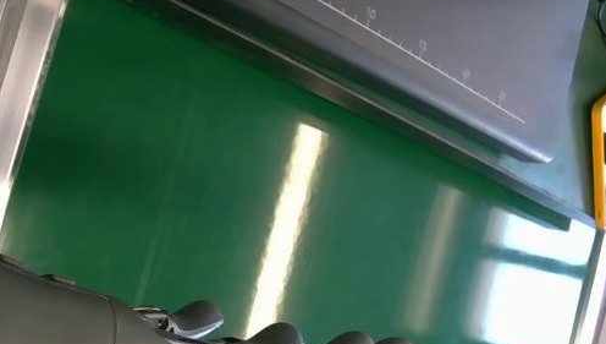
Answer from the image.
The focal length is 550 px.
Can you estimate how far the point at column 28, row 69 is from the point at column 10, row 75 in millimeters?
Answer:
In the real scene, the point at column 10, row 75 and the point at column 28, row 69 are separated by 10 millimetres, point to point.
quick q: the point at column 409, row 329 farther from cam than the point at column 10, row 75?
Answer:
yes
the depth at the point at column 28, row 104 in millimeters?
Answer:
Seen from the camera, the point at column 28, row 104 lies at a depth of 283 millimetres.
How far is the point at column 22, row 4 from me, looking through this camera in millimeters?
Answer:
The point at column 22, row 4 sits 277 millimetres from the camera.
